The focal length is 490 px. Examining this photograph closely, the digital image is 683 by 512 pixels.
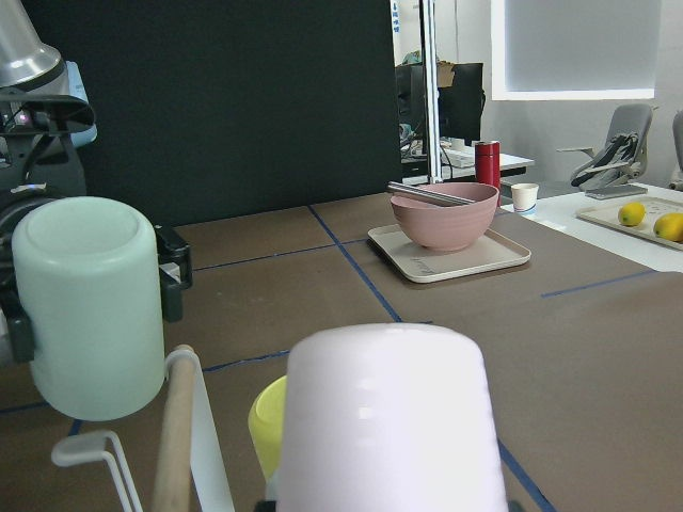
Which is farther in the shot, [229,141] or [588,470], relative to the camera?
[229,141]

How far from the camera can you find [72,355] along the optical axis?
0.252 metres

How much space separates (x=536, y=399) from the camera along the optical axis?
1.601 ft

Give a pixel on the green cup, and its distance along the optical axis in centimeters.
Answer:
(91, 305), 24.3 centimeters

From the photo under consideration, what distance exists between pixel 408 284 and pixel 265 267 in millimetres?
299

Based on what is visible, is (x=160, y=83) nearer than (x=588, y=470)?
No

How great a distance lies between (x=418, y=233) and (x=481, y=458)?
2.546 ft

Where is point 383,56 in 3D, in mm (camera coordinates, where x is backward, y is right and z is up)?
(-1354, 112, 545)

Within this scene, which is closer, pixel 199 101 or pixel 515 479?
pixel 515 479

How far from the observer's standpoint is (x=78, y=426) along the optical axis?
1.743 feet

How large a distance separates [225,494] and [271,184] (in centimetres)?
111.8

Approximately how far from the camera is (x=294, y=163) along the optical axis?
1.369m

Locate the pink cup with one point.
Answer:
[391, 416]

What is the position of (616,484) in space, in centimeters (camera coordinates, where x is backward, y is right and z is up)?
(-38.1, 21.2, -17.9)

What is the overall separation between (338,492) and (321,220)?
1.132 m

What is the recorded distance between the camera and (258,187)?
4.478 ft

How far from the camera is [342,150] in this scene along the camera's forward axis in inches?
54.86

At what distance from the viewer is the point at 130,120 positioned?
1246 mm

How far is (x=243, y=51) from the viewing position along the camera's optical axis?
126.0 centimetres
